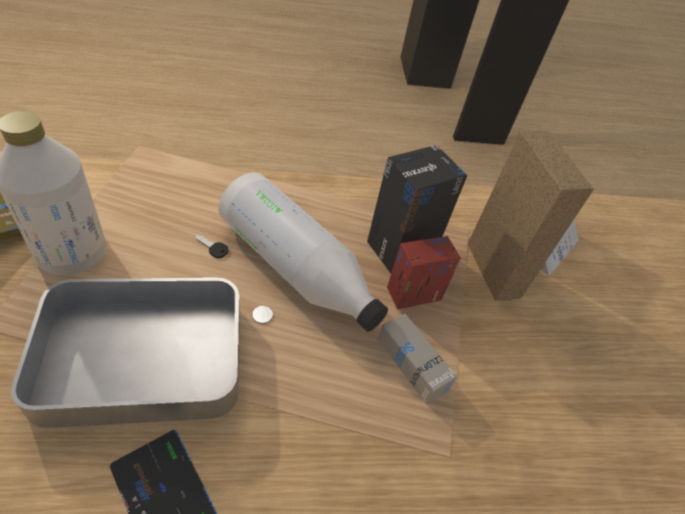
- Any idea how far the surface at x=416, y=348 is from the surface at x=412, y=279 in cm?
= 6.8
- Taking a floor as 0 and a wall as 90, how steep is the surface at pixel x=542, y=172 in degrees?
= 89
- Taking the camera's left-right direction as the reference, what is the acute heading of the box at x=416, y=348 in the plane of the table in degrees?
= 57
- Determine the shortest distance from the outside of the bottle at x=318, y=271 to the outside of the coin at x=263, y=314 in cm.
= 3.1
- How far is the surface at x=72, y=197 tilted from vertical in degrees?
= 0
